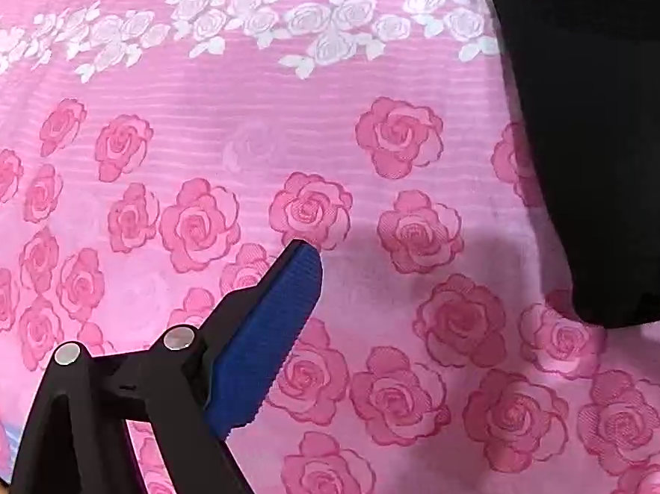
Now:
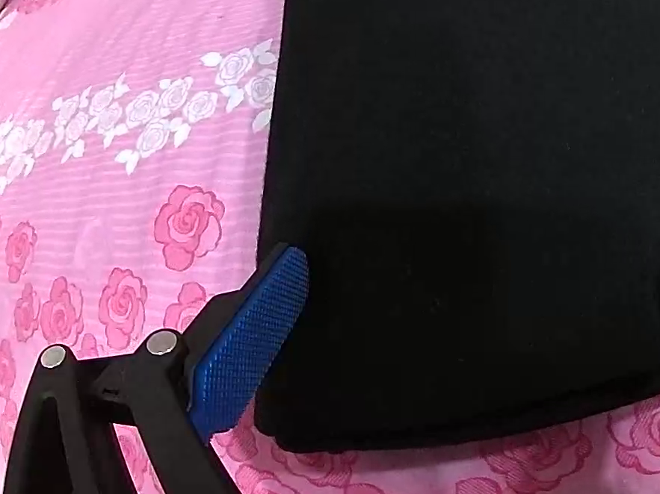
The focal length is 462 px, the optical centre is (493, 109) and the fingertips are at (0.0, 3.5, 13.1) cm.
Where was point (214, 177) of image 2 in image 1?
[422, 95]
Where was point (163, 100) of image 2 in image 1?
[338, 14]
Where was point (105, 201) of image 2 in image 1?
[267, 102]
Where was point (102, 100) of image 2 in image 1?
[245, 2]
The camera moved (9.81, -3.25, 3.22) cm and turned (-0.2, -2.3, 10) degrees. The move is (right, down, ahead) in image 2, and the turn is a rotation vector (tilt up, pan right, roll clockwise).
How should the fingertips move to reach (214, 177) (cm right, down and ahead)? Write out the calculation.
In image 1: (422, 95)
Lens distortion: too large to triangulate
Estimated depth ≈ 17.2 cm
Right of the camera ≈ -12.1 cm
Down from the camera ≈ 3.0 cm
From the fingertips = (right, down, depth) - fingertips = (-12.1, 3.0, 17.2) - (0.0, 3.5, 13.1) = (-12.1, -0.5, 4.1) cm
Would the fingertips close on that exact spot? no
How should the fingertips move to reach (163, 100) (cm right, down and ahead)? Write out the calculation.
In image 1: (338, 14)
Lens distortion: too large to triangulate
Estimated depth ≈ 20.4 cm
Right of the camera ≈ -17.9 cm
Down from the camera ≈ -0.5 cm
From the fingertips = (right, down, depth) - fingertips = (-17.9, -0.5, 20.4) - (0.0, 3.5, 13.1) = (-17.9, -4.0, 7.3) cm
Would the fingertips close on that exact spot? no
